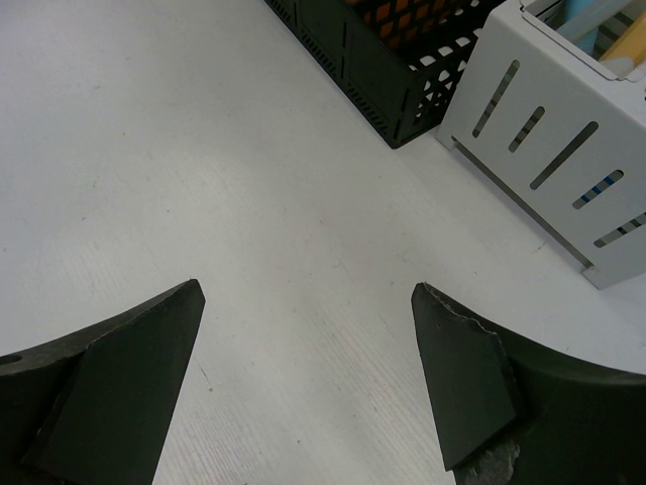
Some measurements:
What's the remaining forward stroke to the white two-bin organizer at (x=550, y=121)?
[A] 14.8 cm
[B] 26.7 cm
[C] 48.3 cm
[A]
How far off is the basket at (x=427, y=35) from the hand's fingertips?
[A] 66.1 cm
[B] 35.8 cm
[B]
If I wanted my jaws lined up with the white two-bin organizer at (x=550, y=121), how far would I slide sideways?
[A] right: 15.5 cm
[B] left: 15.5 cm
[A]
